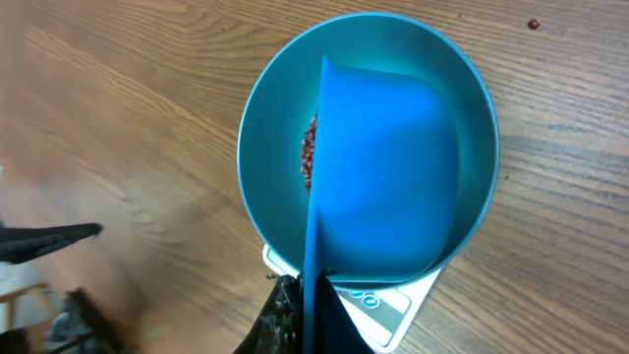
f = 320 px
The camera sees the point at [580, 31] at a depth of 21.7 centimetres.
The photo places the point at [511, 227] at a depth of 23.6 centimetres.
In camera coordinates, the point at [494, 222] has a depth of 24.2 centimetres.
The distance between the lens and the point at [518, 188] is 23.4 centimetres.
